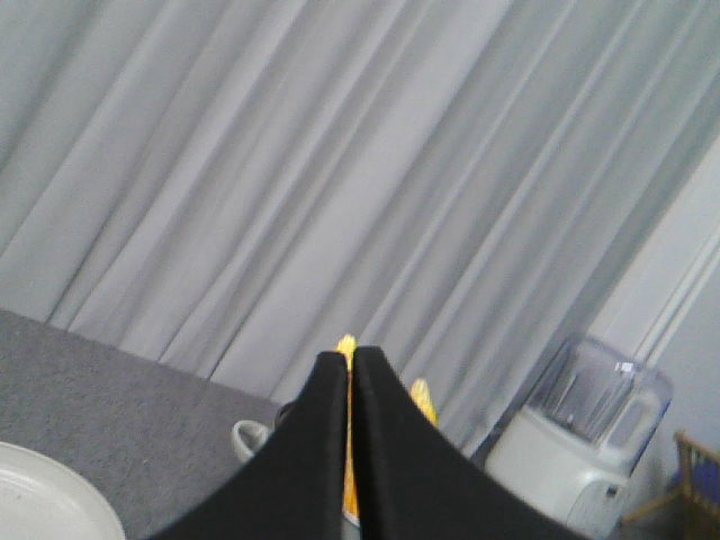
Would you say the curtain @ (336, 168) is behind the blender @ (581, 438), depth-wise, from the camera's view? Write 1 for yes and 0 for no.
0

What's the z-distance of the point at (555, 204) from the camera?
102 centimeters.

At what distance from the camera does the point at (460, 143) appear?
92 centimeters.

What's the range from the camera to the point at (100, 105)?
68 centimeters.

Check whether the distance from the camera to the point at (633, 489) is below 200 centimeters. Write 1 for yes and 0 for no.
1

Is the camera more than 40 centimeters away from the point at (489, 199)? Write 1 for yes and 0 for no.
1

